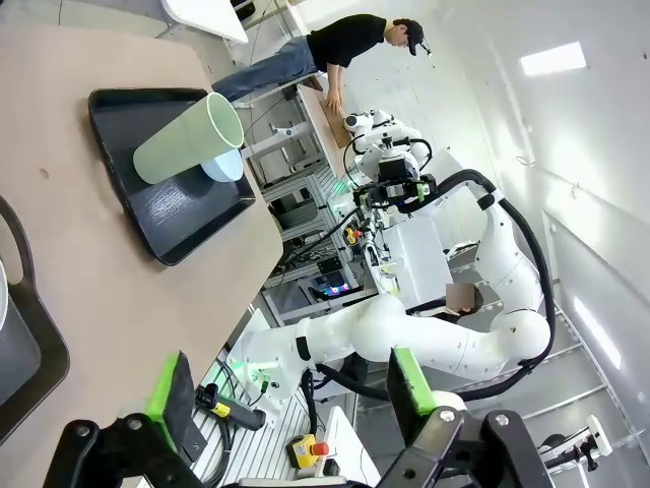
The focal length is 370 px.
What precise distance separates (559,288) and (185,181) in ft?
14.033

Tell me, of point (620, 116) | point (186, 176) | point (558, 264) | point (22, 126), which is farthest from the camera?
point (558, 264)

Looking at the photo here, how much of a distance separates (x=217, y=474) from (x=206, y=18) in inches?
49.30

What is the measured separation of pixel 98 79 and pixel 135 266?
310 millimetres

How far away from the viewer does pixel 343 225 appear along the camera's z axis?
230.2 cm

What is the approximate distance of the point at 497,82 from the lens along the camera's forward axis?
3.543m

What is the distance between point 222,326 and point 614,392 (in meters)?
3.616

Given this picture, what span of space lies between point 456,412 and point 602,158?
119.22 inches

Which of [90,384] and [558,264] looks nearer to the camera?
[90,384]

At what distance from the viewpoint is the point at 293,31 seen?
3.188 metres

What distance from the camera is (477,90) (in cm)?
420.6

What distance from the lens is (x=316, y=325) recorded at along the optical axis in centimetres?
83.9

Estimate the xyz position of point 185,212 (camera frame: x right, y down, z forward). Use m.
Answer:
(-0.227, -0.067, 0.605)

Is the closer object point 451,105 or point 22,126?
point 22,126

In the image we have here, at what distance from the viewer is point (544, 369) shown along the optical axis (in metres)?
3.144

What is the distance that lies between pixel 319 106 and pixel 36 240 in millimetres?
2243

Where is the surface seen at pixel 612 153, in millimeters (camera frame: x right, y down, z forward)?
(2123, -711, 1974)

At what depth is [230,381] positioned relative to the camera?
0.793 m

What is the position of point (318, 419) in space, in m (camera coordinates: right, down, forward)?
(0.003, 0.528, 1.085)

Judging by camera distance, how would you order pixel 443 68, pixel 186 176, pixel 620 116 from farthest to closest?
pixel 443 68 > pixel 620 116 > pixel 186 176

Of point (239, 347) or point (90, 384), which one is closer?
point (90, 384)

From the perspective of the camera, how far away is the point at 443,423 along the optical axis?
0.093 m

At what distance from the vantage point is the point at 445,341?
0.733 m
